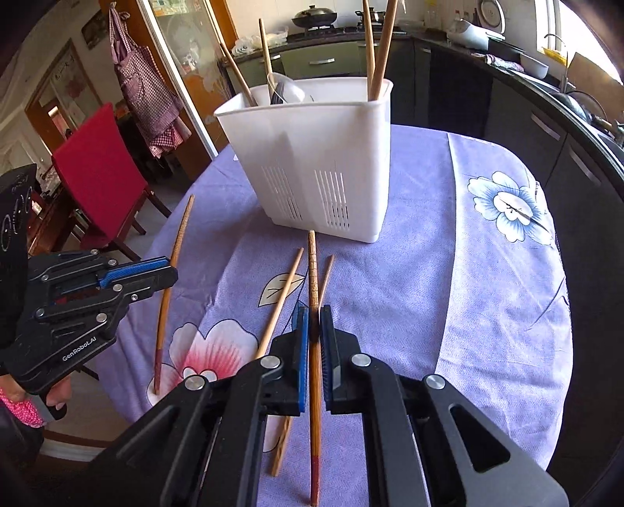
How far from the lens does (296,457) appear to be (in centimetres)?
15.3

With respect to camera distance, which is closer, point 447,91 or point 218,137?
point 447,91

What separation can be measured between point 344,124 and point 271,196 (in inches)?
4.93

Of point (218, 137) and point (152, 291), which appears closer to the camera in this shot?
point (152, 291)

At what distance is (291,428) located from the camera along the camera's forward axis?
0.555ft

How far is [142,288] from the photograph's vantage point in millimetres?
132

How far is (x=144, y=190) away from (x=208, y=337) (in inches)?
52.16

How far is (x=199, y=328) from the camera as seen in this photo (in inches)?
9.33

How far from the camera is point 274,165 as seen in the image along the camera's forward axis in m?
0.201

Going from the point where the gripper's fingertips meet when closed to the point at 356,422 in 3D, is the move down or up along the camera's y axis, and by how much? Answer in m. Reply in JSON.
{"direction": "down", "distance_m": 0.100}

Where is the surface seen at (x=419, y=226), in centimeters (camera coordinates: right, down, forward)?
(12.5, -3.6, 25.4)

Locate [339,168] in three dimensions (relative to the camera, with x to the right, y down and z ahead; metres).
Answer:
(0.023, -0.069, 0.177)

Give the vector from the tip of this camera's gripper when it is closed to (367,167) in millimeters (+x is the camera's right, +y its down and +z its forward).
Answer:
(41, -103, 36)

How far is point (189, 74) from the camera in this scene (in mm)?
888

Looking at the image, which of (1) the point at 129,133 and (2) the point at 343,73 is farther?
(1) the point at 129,133

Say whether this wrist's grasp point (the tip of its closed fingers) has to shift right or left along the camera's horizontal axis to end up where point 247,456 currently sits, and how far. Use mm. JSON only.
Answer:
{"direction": "left", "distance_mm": 17}

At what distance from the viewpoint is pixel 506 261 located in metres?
0.203

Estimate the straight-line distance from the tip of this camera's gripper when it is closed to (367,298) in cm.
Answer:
10.6

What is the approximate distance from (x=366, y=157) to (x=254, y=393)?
15.7 centimetres

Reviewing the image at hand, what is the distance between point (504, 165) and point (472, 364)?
0.327 metres

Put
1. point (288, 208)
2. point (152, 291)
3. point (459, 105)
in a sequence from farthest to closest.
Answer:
1. point (459, 105)
2. point (288, 208)
3. point (152, 291)

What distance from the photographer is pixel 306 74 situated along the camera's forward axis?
1183 mm

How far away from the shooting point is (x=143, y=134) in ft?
3.213

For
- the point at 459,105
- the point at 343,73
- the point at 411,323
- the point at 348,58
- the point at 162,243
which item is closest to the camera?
the point at 411,323

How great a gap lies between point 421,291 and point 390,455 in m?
0.195

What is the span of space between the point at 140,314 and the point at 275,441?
0.242 meters

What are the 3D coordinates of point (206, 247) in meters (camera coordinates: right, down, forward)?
(-0.140, -0.014, 0.303)
